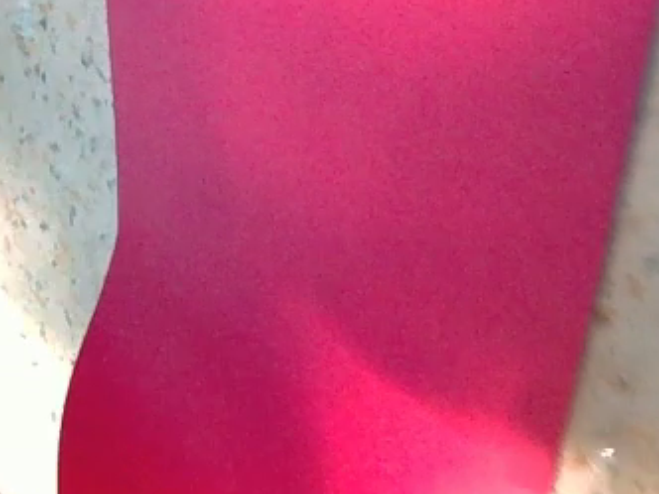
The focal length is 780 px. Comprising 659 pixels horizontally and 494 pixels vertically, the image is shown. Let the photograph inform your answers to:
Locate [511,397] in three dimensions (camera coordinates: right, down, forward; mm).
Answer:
(24, 20, 102)

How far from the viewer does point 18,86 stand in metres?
0.168

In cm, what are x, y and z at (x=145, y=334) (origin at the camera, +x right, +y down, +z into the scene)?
(-3.6, 1.7, 15.4)

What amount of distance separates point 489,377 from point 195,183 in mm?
62

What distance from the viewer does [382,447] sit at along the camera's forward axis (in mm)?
120

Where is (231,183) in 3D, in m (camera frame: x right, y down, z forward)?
(-0.016, -0.010, 0.130)

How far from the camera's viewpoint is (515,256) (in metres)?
0.097

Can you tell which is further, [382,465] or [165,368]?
[165,368]

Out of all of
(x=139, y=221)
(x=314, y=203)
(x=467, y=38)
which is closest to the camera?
(x=467, y=38)

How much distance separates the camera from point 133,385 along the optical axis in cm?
15.7

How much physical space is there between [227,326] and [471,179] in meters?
0.059

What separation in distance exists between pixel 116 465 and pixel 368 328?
7.4 centimetres

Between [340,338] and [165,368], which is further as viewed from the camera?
[165,368]

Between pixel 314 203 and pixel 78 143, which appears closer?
pixel 314 203

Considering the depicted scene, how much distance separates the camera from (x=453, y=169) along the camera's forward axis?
10.0 cm

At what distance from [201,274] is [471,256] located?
5.7cm

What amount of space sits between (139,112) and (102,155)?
1.7 cm

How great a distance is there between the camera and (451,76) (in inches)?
3.85

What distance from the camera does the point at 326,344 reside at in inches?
4.85

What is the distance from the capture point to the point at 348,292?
11.8 centimetres

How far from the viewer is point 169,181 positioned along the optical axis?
0.463 feet

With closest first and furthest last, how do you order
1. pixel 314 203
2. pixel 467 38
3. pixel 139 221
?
pixel 467 38, pixel 314 203, pixel 139 221

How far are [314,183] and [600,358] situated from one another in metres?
0.049
